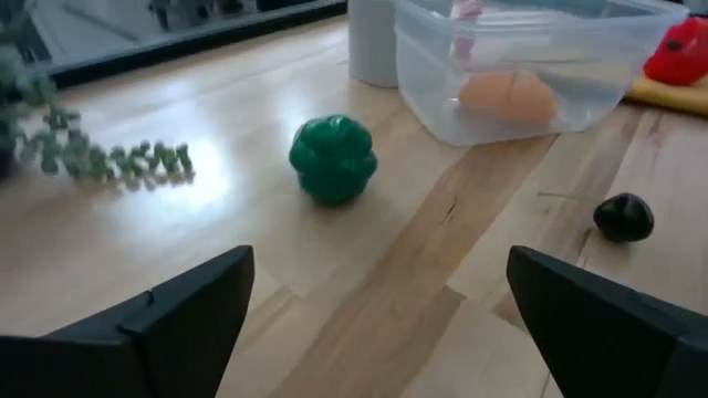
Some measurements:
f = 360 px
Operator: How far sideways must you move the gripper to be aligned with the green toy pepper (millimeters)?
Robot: 23 millimetres to the left
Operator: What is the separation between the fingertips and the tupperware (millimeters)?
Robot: Approximately 173 millimetres
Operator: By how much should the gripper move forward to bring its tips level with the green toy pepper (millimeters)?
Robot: Approximately 85 millimetres
